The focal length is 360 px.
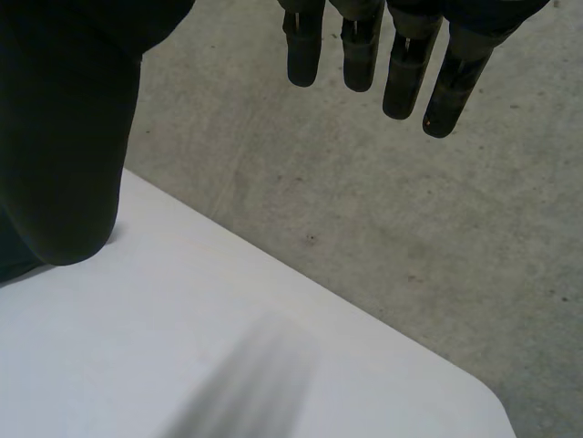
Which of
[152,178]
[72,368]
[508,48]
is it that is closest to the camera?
[72,368]

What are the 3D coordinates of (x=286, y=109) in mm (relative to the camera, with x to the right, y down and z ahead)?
(-3, -202, 680)

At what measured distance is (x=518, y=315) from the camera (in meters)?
0.634

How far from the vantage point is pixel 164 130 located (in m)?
0.761

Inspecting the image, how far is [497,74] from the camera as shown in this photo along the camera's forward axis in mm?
573

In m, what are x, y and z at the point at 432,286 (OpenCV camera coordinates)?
(0.268, 0.132, 0.667)

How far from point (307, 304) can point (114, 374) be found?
13.94 inches

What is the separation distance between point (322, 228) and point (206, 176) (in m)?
0.266

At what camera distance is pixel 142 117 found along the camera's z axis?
2.526 feet

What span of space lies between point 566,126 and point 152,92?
2.489 ft

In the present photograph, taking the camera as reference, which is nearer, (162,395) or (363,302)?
(162,395)

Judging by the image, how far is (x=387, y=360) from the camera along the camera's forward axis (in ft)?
1.963

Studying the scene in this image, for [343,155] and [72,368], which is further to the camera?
[343,155]

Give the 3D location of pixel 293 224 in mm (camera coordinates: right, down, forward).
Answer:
(11, 16, 720)

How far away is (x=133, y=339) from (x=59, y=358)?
0.237 feet

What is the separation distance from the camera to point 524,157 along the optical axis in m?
0.585

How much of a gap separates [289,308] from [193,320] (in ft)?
0.589

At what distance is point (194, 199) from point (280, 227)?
199 mm

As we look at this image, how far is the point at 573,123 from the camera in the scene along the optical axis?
0.558 metres

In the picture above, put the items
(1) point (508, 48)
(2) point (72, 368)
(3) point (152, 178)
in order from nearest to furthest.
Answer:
(2) point (72, 368) < (1) point (508, 48) < (3) point (152, 178)

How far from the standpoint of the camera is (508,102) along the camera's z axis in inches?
22.70

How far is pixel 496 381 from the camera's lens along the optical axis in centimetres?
66.7
